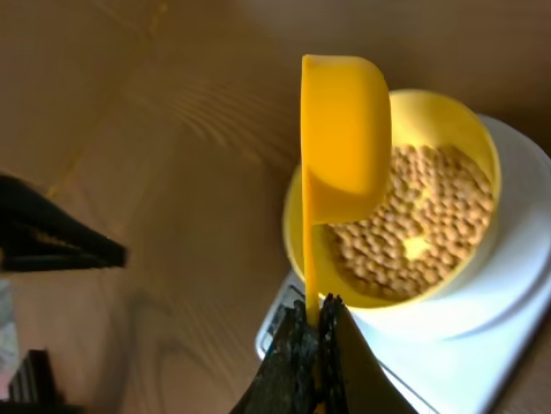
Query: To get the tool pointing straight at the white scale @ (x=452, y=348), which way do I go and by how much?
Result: Right 7.7 cm, down 8.0 cm
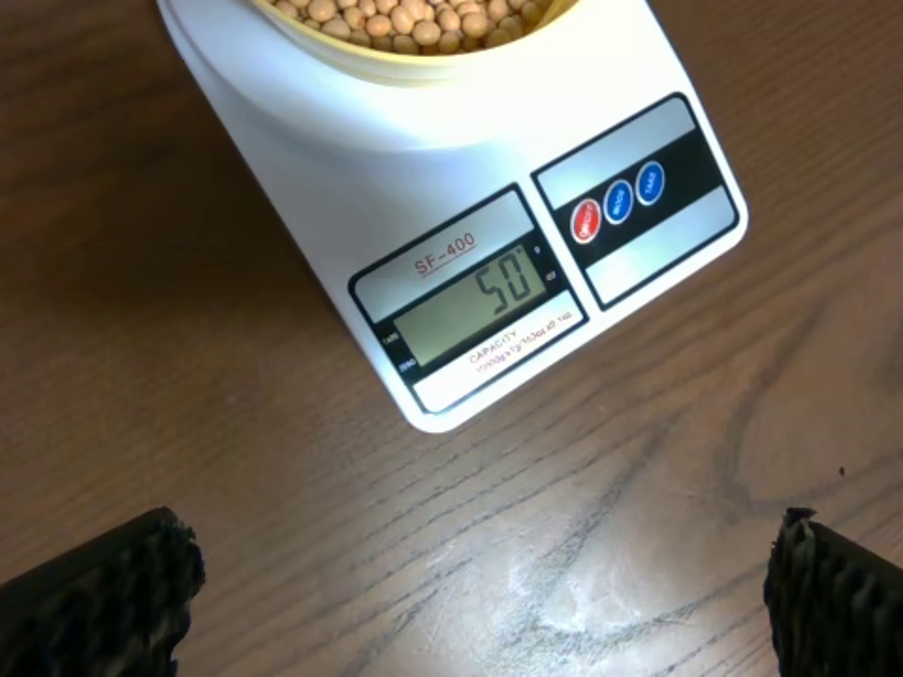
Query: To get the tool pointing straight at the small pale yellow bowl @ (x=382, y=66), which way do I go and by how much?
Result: Left 2.7 cm, up 6.6 cm
